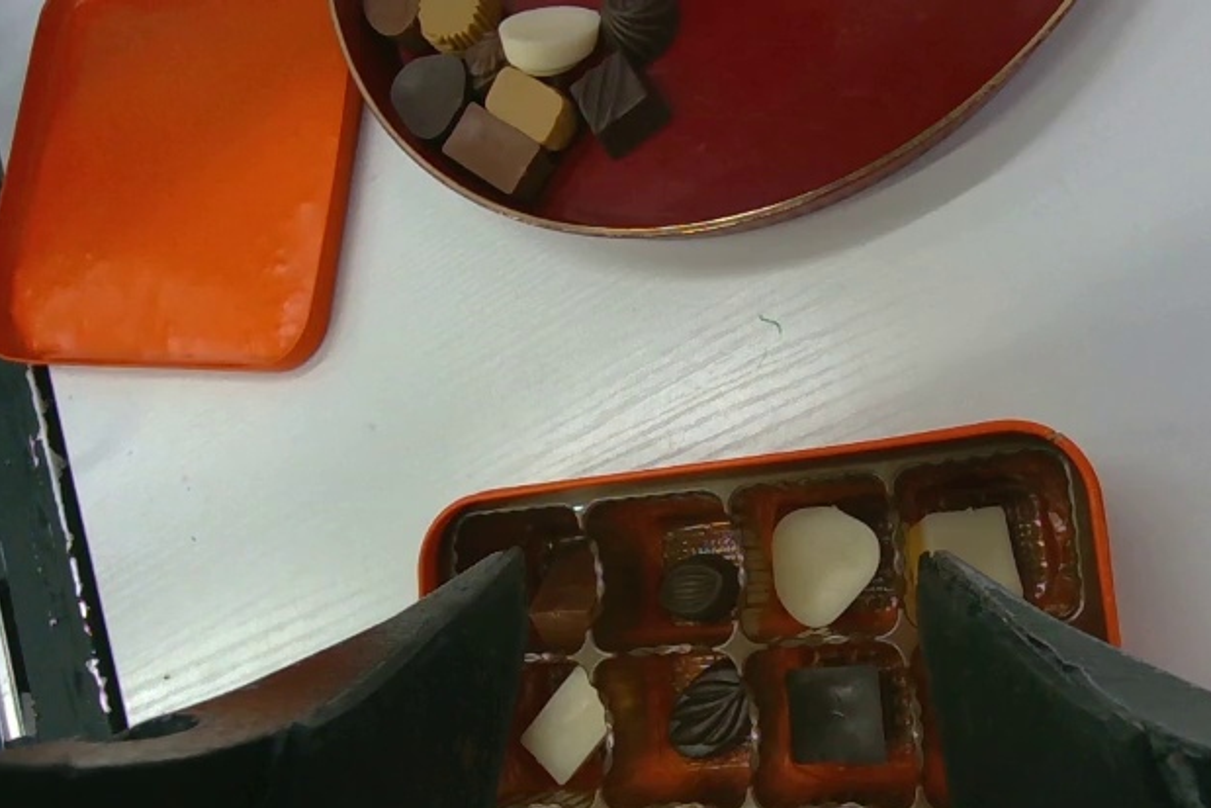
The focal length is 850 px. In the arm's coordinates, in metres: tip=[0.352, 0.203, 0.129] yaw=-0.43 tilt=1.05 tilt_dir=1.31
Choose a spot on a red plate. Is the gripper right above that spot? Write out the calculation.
Red plate: at (814, 89)
Going straight down, the gripper lands at: (812, 576)
Offset right in the picture ≈ -0.002 m
Offset up in the picture ≈ 0.162 m
Picture right, in the arm's axes = (cos(yaw), sin(yaw)) = (cos(-0.43), sin(-0.43)) = (0.909, -0.417)
Picture up, in the arm's axes = (-sin(yaw), cos(yaw)) = (0.417, 0.909)
Move = offset right × picture right + offset up × picture up = -0.002 × (0.909, -0.417) + 0.162 × (0.417, 0.909) = (0.066, 0.148) m
New position = tip + move = (0.352, 0.203) + (0.066, 0.148) = (0.418, 0.351) m
Distance to move = √(0.066² + 0.148²) = 0.162 m
Lined up (within 0.02 m)? 0.162 ≥ 0.02, so no
